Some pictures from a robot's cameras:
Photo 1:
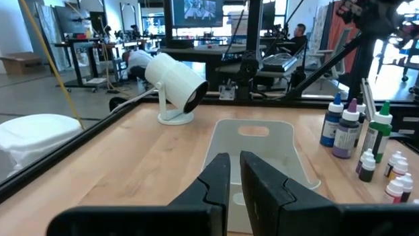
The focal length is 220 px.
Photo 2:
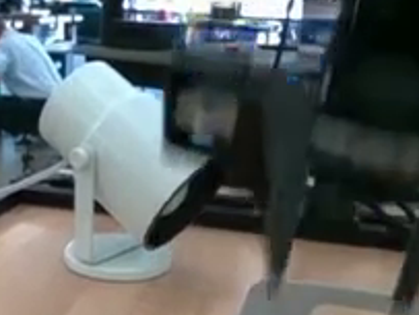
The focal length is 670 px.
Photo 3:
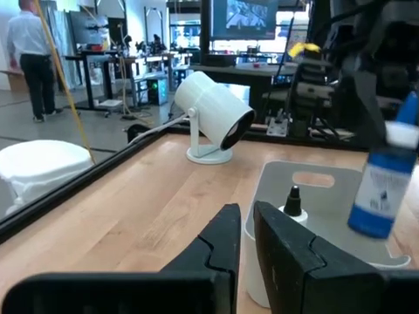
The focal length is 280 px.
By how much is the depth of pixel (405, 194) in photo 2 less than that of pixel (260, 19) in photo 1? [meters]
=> 0.368 metres.
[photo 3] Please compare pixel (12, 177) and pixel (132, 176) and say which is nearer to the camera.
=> Pixel (132, 176).
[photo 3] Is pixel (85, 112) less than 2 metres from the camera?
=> No.
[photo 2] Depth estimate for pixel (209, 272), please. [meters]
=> 0.629 metres.
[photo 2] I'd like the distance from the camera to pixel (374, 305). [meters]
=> 0.415 metres.
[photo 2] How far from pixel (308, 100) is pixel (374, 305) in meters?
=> 0.188 metres.
